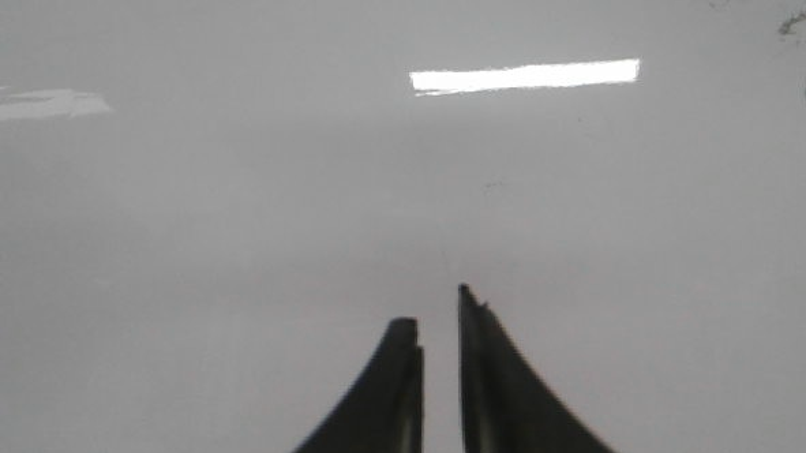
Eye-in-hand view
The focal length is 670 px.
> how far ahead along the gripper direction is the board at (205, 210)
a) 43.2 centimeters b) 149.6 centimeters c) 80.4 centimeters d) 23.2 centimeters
d
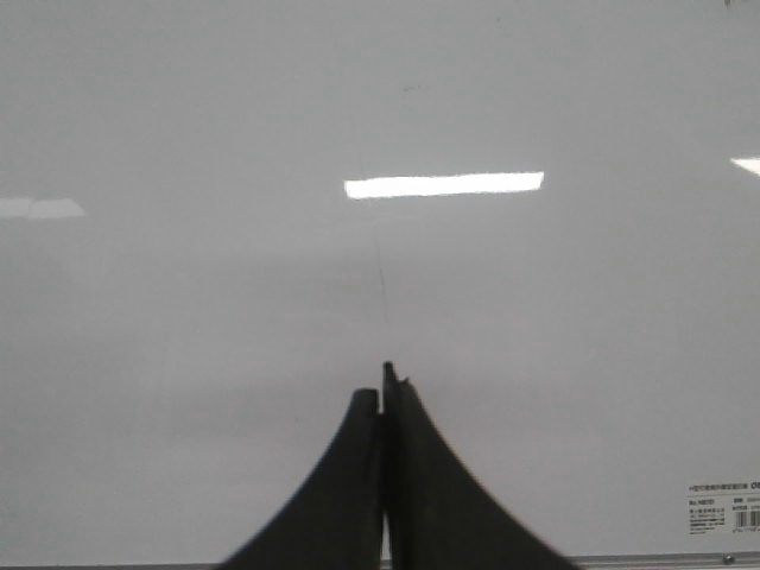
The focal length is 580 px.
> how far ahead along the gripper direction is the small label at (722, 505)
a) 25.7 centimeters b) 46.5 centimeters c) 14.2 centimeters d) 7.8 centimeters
c
